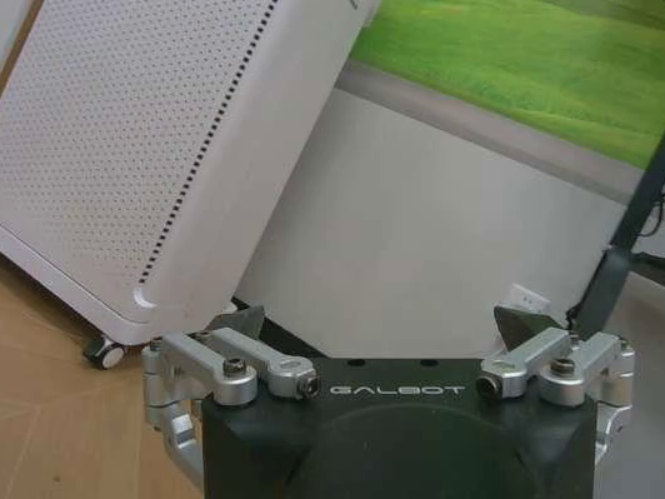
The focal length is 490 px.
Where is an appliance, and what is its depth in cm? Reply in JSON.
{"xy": [164, 86], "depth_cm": 86.4}
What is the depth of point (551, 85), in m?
1.12
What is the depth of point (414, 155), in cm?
121.0
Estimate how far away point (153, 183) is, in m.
0.85
